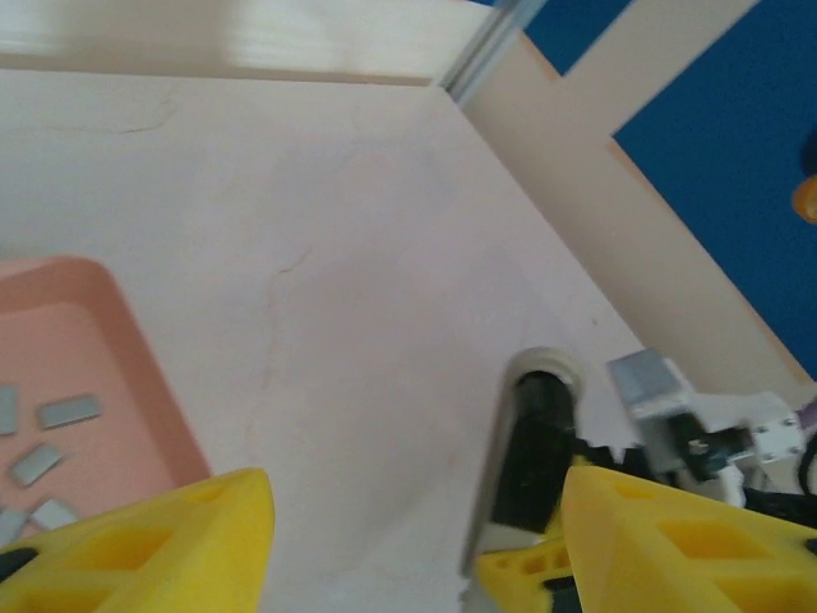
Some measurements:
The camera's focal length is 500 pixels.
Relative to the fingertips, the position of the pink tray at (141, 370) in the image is higher.
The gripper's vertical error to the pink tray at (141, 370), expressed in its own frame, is 9 centimeters down.
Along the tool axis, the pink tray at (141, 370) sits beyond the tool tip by 18 centimeters.
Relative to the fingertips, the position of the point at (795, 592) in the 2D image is lower.
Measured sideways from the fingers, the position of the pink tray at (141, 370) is 16 centimeters to the left.
